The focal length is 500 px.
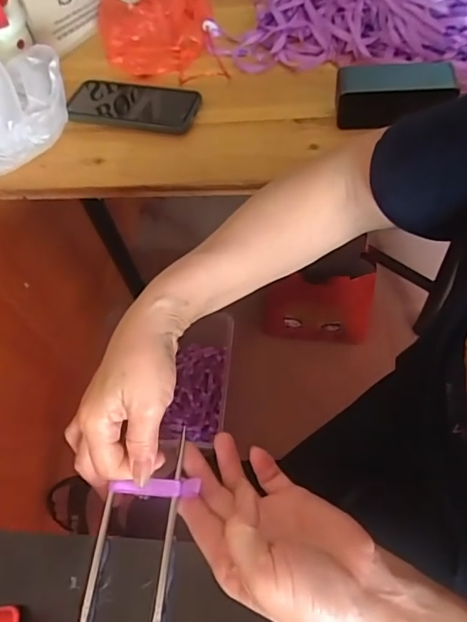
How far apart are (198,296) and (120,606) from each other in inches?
8.44

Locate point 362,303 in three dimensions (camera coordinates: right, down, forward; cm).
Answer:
(29.4, -1.8, 112.2)

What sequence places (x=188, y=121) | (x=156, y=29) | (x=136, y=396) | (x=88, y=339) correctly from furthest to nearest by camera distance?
1. (x=88, y=339)
2. (x=156, y=29)
3. (x=188, y=121)
4. (x=136, y=396)

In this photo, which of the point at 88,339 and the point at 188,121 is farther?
the point at 88,339

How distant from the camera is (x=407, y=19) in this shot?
62.5 cm

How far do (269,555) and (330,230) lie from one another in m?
0.25

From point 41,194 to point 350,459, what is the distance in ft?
1.50

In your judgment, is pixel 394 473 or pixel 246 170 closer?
pixel 394 473

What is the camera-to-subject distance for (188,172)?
560mm

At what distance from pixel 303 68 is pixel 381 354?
0.84 m

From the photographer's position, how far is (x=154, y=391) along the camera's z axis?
34.7 centimetres

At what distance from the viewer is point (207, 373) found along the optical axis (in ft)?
3.97

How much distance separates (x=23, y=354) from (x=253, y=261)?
0.64 m

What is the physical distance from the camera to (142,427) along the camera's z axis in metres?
0.36

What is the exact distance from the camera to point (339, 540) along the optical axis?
0.31 m

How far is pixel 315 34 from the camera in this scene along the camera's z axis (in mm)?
665

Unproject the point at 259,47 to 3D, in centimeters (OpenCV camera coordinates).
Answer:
(3.6, -36.3, 66.0)

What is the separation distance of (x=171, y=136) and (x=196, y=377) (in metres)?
0.69

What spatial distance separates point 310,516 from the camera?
1.095ft

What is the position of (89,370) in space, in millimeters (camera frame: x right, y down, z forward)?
(-297, 122, 1057)

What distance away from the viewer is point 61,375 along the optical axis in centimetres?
98.5

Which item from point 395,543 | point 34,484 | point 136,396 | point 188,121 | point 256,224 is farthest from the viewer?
point 34,484

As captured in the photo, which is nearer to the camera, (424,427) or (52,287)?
(424,427)
